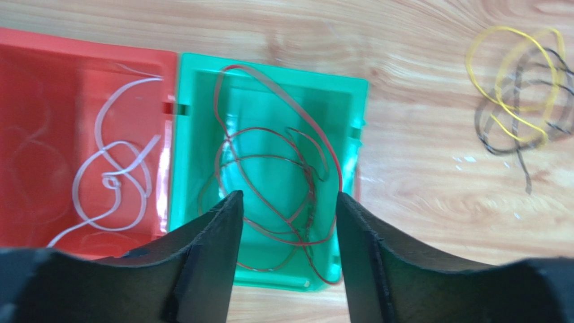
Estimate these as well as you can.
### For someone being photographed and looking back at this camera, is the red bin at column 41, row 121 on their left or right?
right

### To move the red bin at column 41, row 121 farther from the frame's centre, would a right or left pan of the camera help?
right

